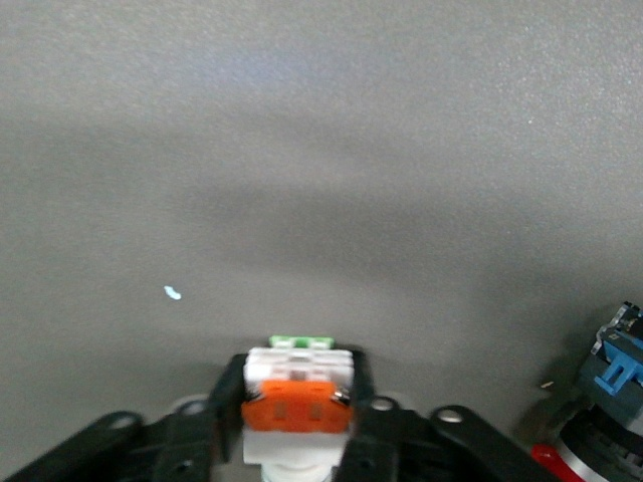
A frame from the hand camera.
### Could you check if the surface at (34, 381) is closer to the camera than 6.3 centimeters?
Nope.

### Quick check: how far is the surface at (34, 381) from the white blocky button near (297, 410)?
Around 11.3 centimeters.

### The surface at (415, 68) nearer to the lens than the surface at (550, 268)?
Yep.

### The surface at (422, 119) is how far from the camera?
Around 12.6 centimeters.

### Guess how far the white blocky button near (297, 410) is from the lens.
Around 12.5 centimeters.

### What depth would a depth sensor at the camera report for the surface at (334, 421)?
Around 12.7 centimeters.

